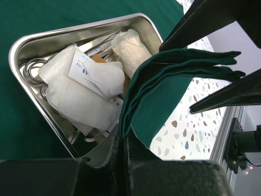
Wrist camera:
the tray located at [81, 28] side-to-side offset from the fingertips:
left 5.2 centimetres
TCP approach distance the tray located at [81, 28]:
10.4 centimetres
